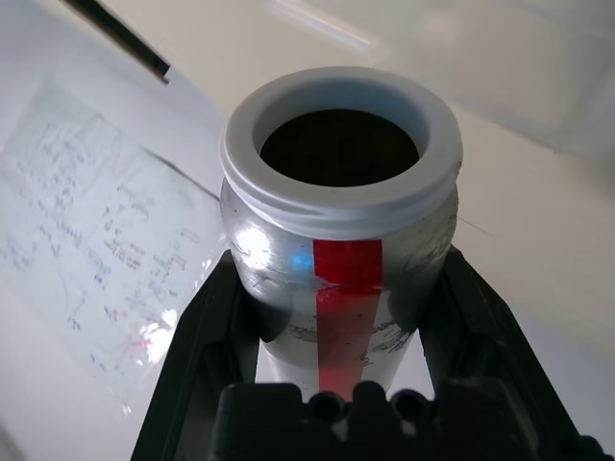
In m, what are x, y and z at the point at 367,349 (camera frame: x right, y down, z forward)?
(0.014, 0.027, 0.089)

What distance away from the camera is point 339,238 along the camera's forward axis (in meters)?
0.066

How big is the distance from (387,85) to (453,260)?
4.5 centimetres

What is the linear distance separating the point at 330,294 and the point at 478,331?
0.100 ft

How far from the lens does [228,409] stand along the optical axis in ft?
0.200

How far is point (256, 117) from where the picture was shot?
0.077 meters

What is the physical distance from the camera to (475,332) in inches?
2.95

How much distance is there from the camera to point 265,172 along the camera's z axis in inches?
2.66

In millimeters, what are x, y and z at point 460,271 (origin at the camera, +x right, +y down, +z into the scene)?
(37, 9, 91)

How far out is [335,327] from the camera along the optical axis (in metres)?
0.080

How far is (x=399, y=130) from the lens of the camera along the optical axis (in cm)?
8.5

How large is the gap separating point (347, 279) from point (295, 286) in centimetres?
1.0

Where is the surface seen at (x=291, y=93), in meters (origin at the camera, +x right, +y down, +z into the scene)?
(-0.004, -0.031, 0.083)

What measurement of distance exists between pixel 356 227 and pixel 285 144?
3.4cm

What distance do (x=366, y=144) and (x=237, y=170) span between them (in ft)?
0.119

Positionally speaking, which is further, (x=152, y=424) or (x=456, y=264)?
(x=456, y=264)

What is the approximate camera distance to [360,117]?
0.088 metres

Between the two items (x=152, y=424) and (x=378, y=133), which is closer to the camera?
(x=152, y=424)

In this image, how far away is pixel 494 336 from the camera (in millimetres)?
74

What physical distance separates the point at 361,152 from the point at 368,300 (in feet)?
0.121

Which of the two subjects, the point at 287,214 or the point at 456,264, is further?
the point at 456,264
